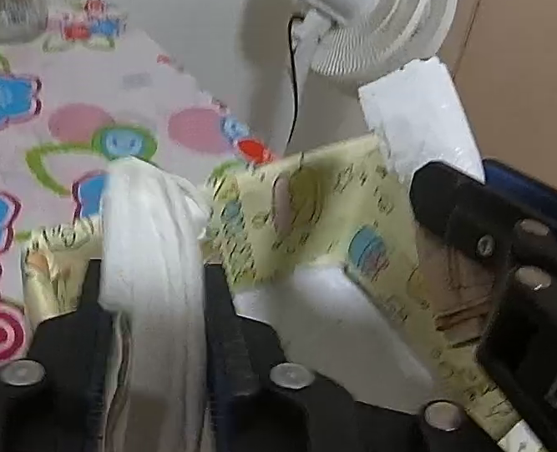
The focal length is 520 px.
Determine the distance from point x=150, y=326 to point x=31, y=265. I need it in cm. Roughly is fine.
Approximately 10 cm
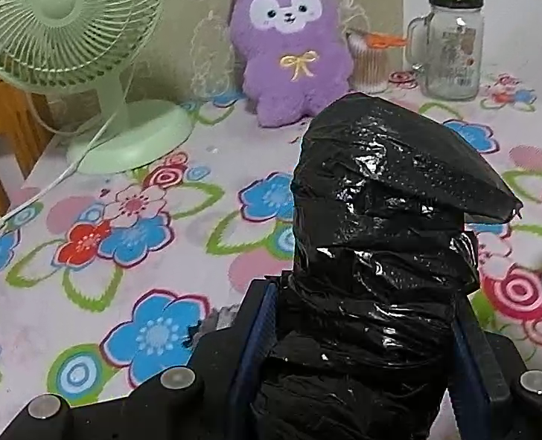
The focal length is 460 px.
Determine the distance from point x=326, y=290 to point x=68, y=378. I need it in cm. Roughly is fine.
Approximately 27 cm
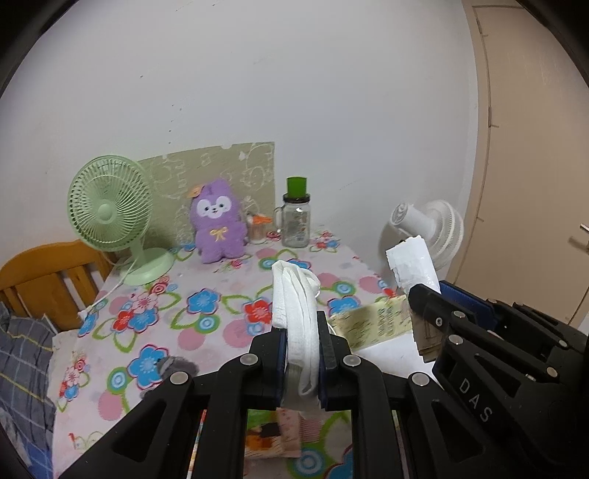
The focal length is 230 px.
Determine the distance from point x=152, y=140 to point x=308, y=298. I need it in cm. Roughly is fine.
Approximately 64 cm
